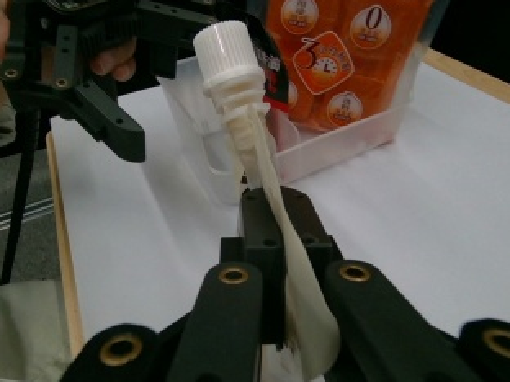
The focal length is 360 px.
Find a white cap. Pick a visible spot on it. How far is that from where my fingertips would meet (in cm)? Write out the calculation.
Where the fingertips would meet: pixel (269, 211), depth ≈ 11.2 cm
White cap: pixel (223, 48), depth ≈ 9.5 cm
Ahead = object depth - fingertip depth = 9.5 - 11.2 = -1.7 cm
Right of the fingertips ≈ -1.4 cm
Down from the fingertips ≈ -4.5 cm
Straight-line distance = √(ahead² + right² + down²) = √((-1.7)² + (-1.4)² + (-4.5)²) = 5.0 cm
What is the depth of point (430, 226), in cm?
30.6
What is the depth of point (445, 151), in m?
0.371
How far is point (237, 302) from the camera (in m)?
0.061
